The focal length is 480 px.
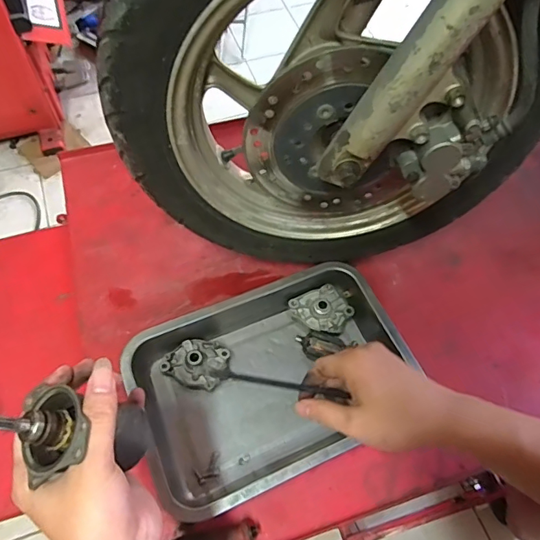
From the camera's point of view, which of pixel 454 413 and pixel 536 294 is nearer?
pixel 454 413

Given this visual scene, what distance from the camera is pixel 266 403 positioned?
57.0 centimetres

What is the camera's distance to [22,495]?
0.999ft

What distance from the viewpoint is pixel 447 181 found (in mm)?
429

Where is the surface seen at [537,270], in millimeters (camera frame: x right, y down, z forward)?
(368, 1, 654)

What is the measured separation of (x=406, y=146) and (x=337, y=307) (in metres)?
0.234

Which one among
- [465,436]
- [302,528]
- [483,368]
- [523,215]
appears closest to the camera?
[465,436]

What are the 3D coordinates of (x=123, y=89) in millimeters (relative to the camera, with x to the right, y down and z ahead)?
(-128, -157, 414)

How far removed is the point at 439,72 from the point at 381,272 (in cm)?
33.2

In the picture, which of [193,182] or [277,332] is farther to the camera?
[277,332]

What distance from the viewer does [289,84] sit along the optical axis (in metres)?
0.408

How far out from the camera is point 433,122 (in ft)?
1.356

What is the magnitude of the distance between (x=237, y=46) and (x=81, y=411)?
1237 millimetres

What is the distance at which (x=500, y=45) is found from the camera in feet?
1.334

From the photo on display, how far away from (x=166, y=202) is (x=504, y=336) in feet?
1.489

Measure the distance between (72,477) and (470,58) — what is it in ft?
1.570

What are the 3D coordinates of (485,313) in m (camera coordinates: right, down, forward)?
(0.285, 0.058, 0.629)

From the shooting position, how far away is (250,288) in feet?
2.100

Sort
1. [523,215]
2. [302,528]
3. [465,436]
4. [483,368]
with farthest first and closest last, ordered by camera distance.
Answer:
[523,215] > [483,368] > [302,528] > [465,436]

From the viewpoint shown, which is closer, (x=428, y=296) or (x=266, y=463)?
(x=266, y=463)

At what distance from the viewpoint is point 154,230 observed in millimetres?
673

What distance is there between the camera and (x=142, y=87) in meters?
0.416

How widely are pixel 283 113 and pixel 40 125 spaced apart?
91.9 centimetres
